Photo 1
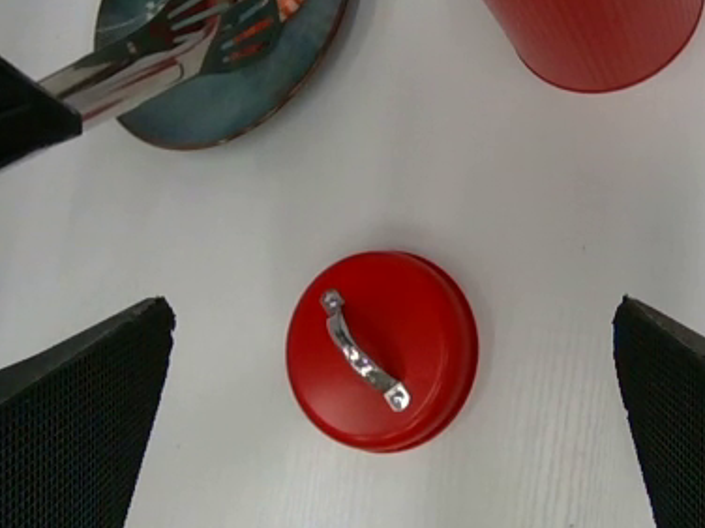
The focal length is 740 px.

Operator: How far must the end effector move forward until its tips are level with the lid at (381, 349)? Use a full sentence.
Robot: Depth-wise, along the approach, the lid at (381, 349) lies in front of the fingers by 11.1 centimetres.
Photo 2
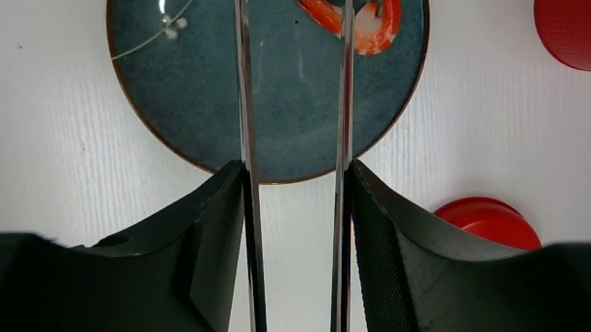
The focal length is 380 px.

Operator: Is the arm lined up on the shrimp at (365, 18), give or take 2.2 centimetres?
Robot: no
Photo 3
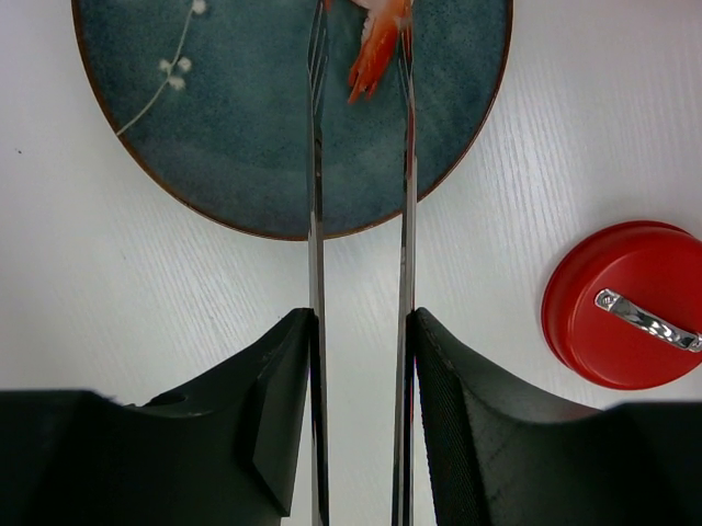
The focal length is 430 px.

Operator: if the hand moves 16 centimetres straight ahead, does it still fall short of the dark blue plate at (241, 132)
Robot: no
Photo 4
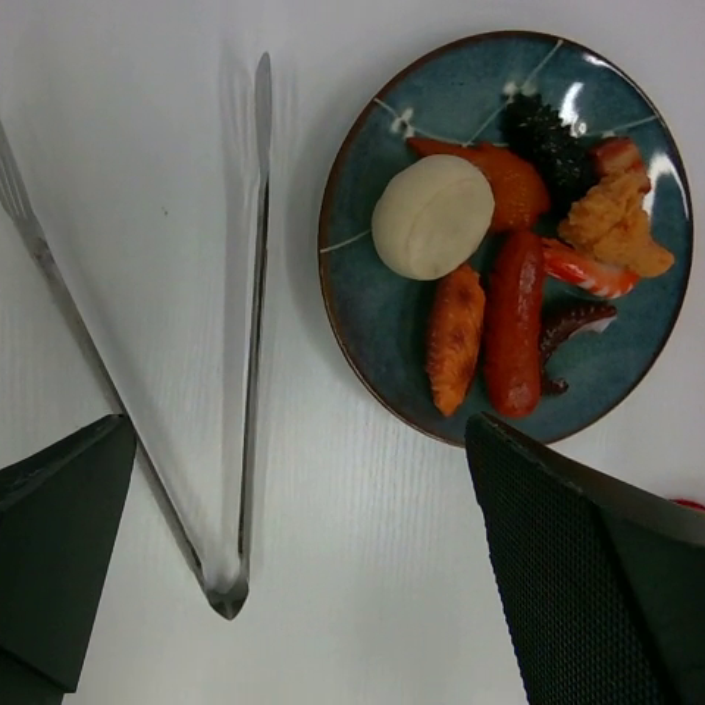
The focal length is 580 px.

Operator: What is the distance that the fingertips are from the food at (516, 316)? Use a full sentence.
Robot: Right now, the food at (516, 316) is 18.3 centimetres from the gripper tips.
